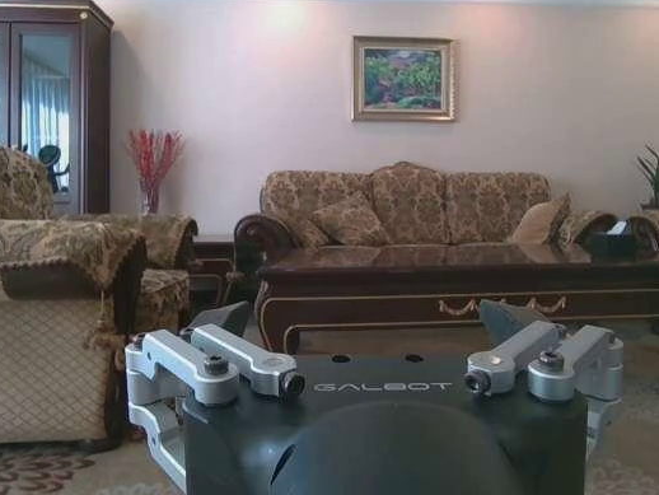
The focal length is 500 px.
Estimate the framed painting located at (402, 78)'s real width, not how big it looks in the image.
0.81 metres
Between the table located at (491, 285) and the framed painting located at (402, 78), how far is it?
2.47 metres
